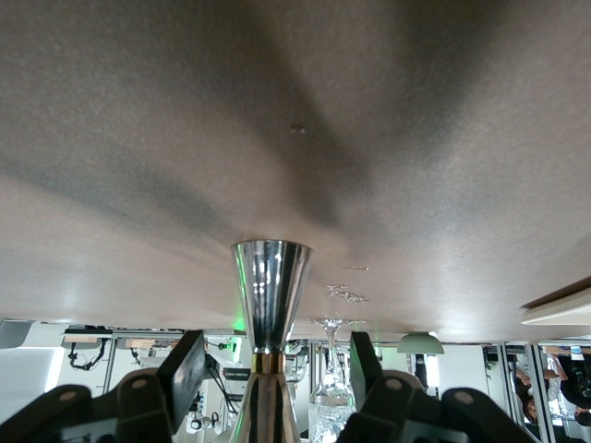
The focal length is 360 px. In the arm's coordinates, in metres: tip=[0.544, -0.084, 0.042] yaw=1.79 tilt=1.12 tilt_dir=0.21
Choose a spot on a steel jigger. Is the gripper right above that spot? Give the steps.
Steel jigger: at (270, 276)
Going straight down, the gripper lands at: (275, 360)
Gap right in the image: about -0.002 m
Gap up in the image: about 0.013 m
Image right, in the arm's axes = (cos(yaw), sin(yaw)) = (cos(1.79), sin(1.79)) = (-0.217, 0.976)
Image up, in the arm's axes = (-sin(yaw), cos(yaw)) = (-0.976, -0.217)
Move = gap right * image right + gap up * image up = -0.002 * (-0.217, 0.976) + 0.013 * (-0.976, -0.217) = (-0.012, -0.005) m
New position = tip + move = (0.544, -0.084) + (-0.012, -0.005) = (0.532, -0.089) m
Distance to move = sqrt((-0.012)^2 + (-0.005)^2) = 0.013 m
Lined up (within 0.02 m)? 0.013 < 0.02, so yes
